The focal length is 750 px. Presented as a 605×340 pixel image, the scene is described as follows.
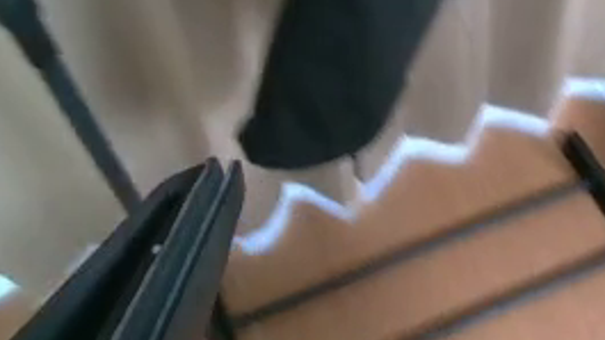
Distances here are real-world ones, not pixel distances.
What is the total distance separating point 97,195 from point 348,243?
452 mm

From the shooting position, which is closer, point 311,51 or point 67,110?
point 311,51

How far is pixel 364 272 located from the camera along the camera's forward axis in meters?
1.399

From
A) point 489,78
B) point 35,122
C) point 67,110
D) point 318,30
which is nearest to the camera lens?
point 318,30

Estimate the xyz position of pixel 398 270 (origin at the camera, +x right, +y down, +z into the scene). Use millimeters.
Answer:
(182, 189, 1400)

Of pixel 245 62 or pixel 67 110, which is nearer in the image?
pixel 67 110

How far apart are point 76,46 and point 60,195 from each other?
0.330 metres

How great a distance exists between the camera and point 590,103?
1562 mm

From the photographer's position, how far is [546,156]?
1.498 meters

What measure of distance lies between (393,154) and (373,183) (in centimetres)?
7.7

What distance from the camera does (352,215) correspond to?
58.97 inches

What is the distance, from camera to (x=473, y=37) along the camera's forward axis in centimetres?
132.3

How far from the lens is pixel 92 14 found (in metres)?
1.046

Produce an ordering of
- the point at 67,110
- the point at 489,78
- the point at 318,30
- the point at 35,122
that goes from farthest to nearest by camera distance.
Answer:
the point at 489,78, the point at 35,122, the point at 67,110, the point at 318,30

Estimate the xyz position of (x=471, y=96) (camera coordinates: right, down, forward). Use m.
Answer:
(0.331, -0.144, 1.443)

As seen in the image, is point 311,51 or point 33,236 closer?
point 311,51

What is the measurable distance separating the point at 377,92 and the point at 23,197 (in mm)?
822

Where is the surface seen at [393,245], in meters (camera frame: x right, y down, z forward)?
(0.178, 0.146, 1.438)

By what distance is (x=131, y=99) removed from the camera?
1177mm

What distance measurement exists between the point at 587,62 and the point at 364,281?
26.22 inches

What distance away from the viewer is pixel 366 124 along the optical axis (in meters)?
0.690

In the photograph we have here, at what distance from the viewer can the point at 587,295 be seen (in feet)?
4.239

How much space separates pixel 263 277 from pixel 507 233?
1.555 feet
